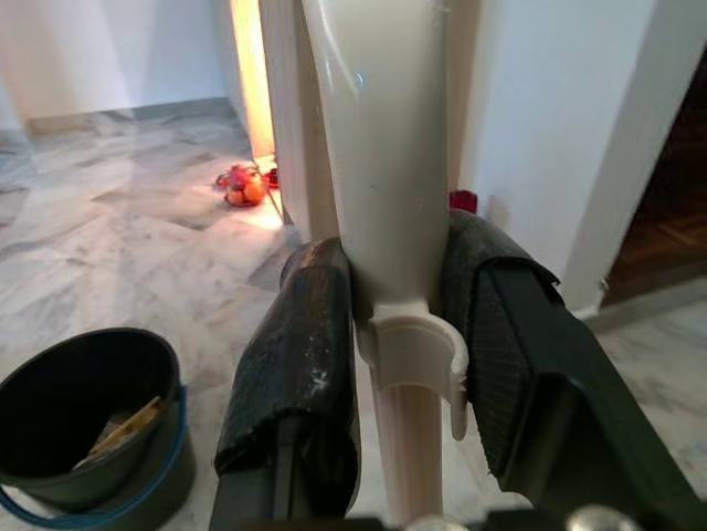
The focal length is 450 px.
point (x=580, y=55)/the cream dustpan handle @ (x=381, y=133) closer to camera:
cream dustpan handle @ (x=381, y=133)
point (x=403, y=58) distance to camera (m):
0.07
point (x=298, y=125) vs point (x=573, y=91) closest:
point (x=573, y=91)
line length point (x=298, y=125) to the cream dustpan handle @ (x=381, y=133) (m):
1.10
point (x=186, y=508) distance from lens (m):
0.85
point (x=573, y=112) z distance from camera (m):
0.89
